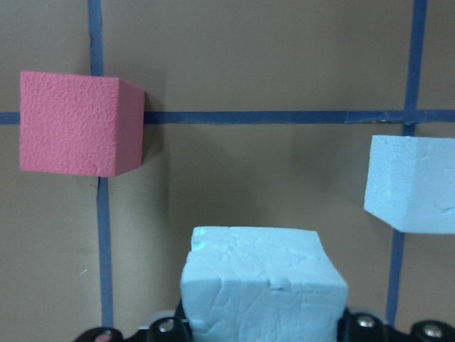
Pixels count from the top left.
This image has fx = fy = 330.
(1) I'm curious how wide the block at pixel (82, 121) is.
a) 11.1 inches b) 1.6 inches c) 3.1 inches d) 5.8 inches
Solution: c)
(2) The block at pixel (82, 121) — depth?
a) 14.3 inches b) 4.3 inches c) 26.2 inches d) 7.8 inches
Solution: d)
